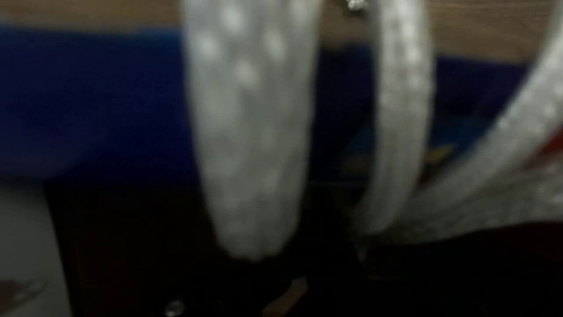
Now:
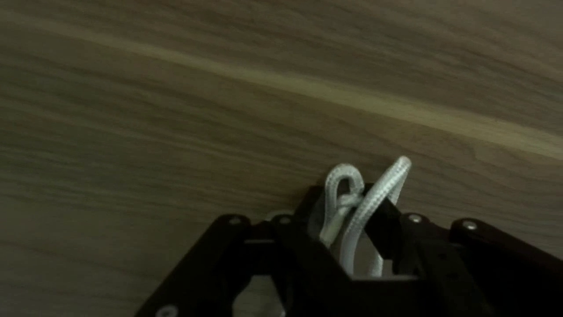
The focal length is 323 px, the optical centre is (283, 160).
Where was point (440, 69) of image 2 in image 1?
out of view
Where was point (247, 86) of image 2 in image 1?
out of view
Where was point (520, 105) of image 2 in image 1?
out of view
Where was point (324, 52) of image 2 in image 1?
out of view
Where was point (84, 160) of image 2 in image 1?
out of view
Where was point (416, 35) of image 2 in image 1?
out of view
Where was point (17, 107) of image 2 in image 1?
out of view
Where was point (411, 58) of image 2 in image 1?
out of view
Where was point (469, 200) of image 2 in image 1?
out of view
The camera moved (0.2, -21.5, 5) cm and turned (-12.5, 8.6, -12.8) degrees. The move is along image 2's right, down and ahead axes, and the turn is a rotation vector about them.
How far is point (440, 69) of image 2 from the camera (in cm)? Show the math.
In image 1: out of view, so can't triangulate
Estimated depth ≈ 15.1 cm
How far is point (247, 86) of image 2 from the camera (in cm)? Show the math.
In image 1: out of view, so can't triangulate
Estimated depth ≈ 14.1 cm
